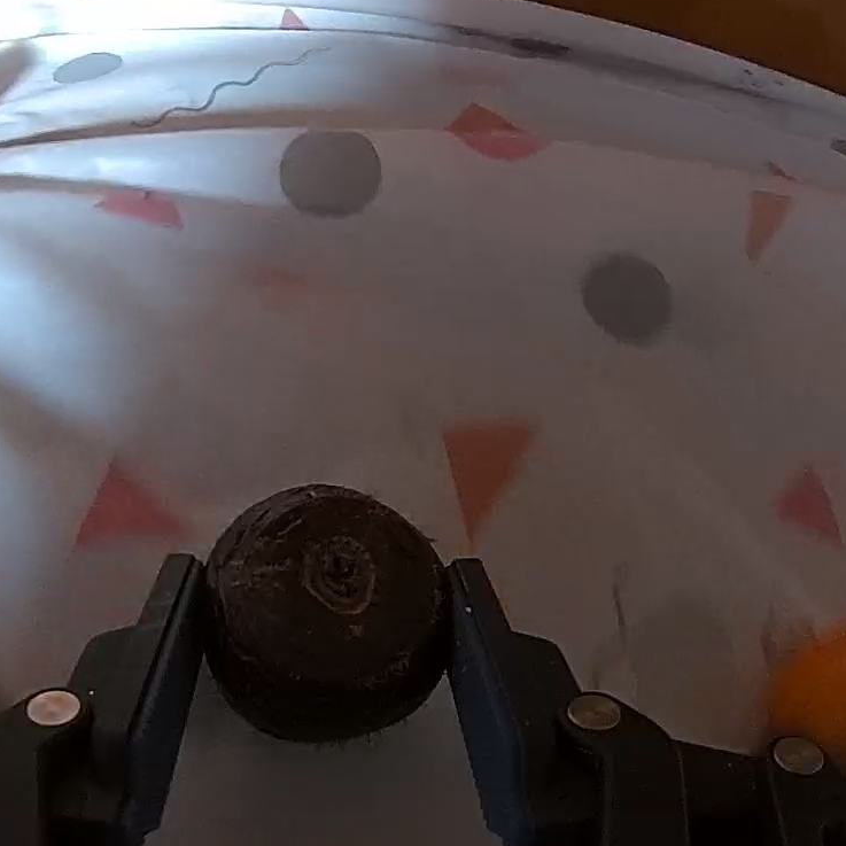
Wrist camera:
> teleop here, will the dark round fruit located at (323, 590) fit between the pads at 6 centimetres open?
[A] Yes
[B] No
A
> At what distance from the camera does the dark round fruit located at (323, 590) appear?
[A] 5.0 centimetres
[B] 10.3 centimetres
B
